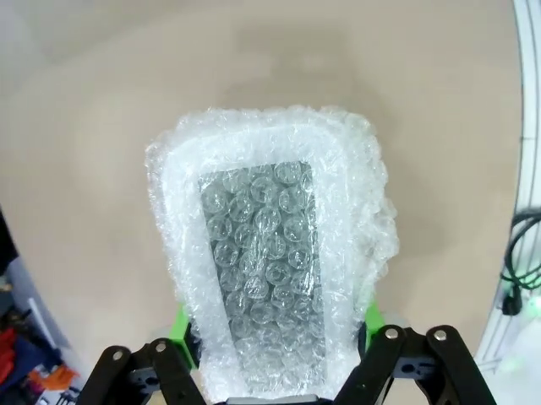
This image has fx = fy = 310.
distance from camera to pixel column 310, row 13 in centimetres?
=> 19.0
What's the depth to pixel column 183, row 379 in centimetres?
=> 8.4
Does pixel column 351, row 180 or pixel column 468, row 164 sit farther from the camera?
=> pixel column 468, row 164
Pixel column 51, row 87 closer than pixel column 67, row 348? (Y/N)
=> Y
Checking: how far is pixel column 416, row 176 from my camera right now in centimetres?
=> 23.0
Tell me the distance between pixel column 51, row 87 and pixel column 310, row 13. [centimetres]
=> 24.9
